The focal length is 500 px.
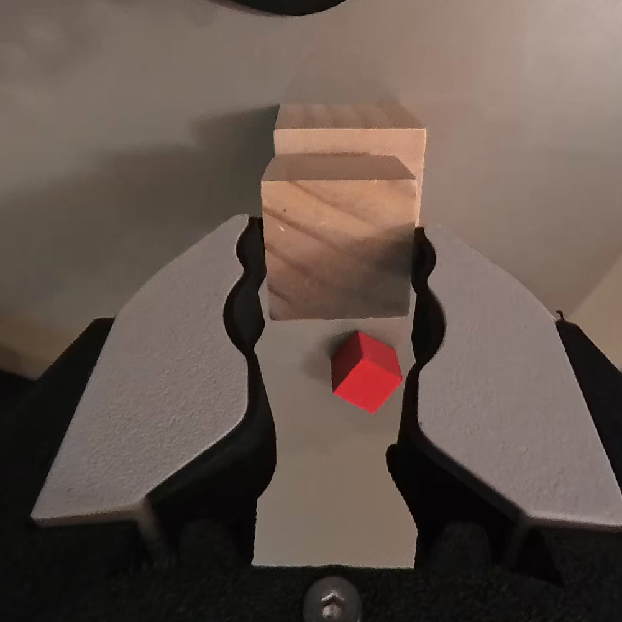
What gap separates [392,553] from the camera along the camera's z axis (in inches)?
13.92

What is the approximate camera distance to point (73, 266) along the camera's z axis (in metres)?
0.240

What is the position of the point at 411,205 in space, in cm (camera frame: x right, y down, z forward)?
(2.6, -2.7, 12.2)

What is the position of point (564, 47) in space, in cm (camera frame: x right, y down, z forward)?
(10.4, -10.8, 18.8)

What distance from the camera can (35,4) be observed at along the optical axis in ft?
0.597

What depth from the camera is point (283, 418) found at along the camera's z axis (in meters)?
0.290

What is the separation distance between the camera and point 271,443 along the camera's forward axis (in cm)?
8.1

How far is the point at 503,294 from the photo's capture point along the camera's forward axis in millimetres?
98

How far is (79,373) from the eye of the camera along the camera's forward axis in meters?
0.084

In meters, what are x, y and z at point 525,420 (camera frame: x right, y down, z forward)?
(0.032, 0.015, 0.074)

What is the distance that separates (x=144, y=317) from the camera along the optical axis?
9.5cm

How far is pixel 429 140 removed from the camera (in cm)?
20.8
